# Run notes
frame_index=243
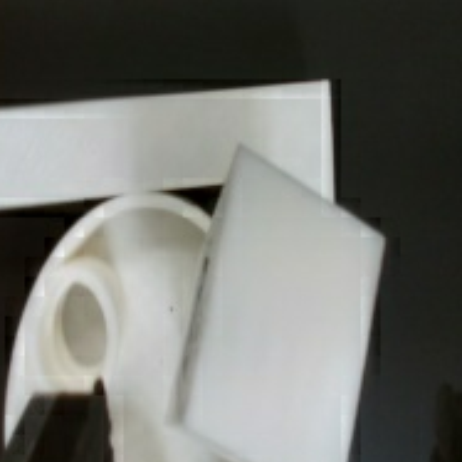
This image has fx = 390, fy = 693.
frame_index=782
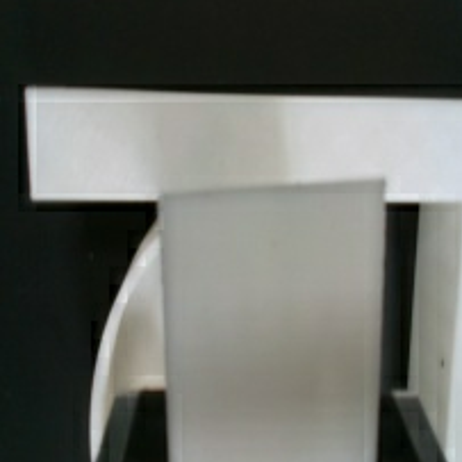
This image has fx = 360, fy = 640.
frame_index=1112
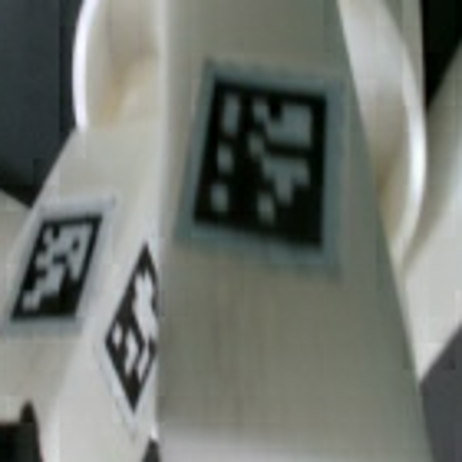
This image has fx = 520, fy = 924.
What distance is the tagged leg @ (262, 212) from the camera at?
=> ~8.0 cm
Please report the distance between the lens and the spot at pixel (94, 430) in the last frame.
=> ~13.1 cm
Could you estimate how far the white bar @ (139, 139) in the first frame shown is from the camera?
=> ~14.7 cm
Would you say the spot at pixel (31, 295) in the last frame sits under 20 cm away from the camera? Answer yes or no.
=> yes
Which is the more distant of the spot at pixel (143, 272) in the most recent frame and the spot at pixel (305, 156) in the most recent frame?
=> the spot at pixel (143, 272) in the most recent frame
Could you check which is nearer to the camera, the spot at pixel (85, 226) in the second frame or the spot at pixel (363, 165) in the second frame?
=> the spot at pixel (363, 165) in the second frame
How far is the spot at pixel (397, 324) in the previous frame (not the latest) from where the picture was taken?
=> ~16.2 cm
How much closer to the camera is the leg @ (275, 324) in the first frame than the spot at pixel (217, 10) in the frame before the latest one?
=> 6.4 cm
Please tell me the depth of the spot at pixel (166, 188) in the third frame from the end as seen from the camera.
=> ~14.9 cm
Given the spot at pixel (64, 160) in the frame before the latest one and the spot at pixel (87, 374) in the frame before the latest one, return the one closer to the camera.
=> the spot at pixel (64, 160) in the frame before the latest one
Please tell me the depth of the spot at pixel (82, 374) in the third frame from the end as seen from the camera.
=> ~16.7 cm
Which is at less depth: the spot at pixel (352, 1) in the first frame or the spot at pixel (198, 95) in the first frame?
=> the spot at pixel (198, 95) in the first frame
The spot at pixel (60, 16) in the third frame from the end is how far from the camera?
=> ~17.0 cm
